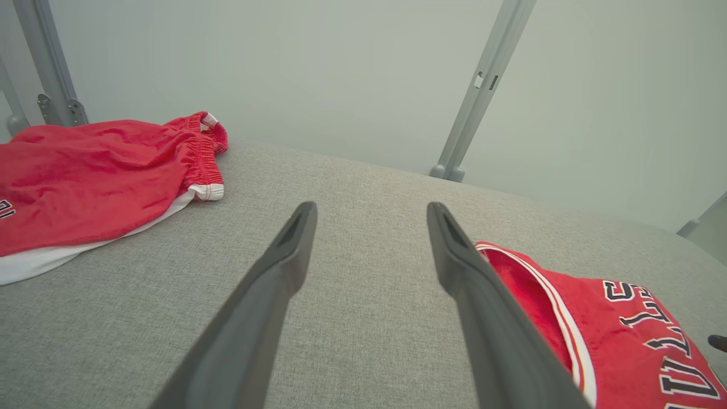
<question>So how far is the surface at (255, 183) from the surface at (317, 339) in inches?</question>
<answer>It comes to 7.7 in.</answer>
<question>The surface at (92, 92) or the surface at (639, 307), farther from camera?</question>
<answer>Farther: the surface at (92, 92)</answer>
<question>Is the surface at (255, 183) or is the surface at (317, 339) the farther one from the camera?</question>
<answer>The surface at (255, 183), by depth.</answer>
